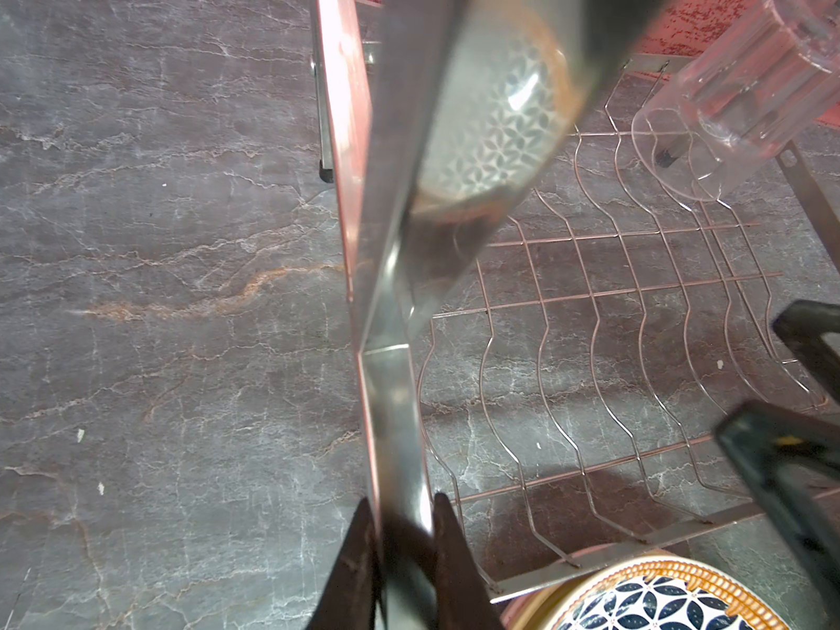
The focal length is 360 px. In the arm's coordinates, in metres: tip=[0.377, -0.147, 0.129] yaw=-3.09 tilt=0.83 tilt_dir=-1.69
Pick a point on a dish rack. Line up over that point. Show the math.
Dish rack: at (597, 342)
Spot straight below the gripper: (361, 483)
Gap right in the image ≈ 0.171 m
Gap up in the image ≈ 0.085 m
Image right, in the arm's axes = (cos(yaw), sin(yaw)) = (cos(-3.09), sin(-3.09)) = (-0.999, -0.052)
Image up, in the arm's axes = (-sin(yaw), cos(yaw)) = (0.052, -0.999)
Move = gap right · image right + gap up · image up = 0.171 · (-0.999, -0.052) + 0.085 · (0.052, -0.999) = (-0.166, -0.094) m
Goal = tip + move = (0.377, -0.147) + (-0.166, -0.094) = (0.211, -0.241) m
Distance to move = √((-0.166)² + (-0.094)²) = 0.191 m
Lined up to begin with (within 0.02 m)? 0.191 ≥ 0.02, so no
